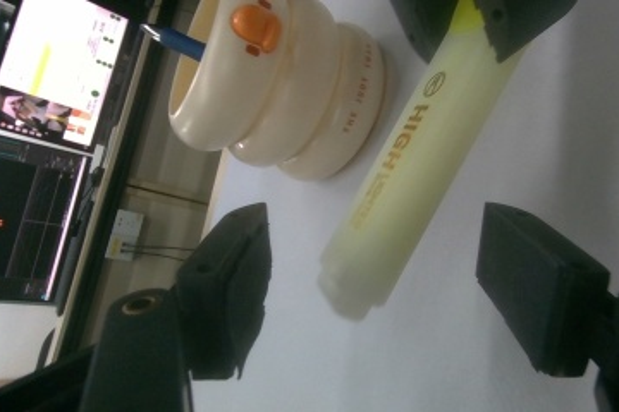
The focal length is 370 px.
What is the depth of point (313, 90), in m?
0.19
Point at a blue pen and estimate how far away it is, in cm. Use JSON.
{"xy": [176, 40], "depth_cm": 21.5}
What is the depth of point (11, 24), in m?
1.43
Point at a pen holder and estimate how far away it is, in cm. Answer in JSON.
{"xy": [275, 98], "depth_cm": 18.3}
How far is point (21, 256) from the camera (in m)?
1.40
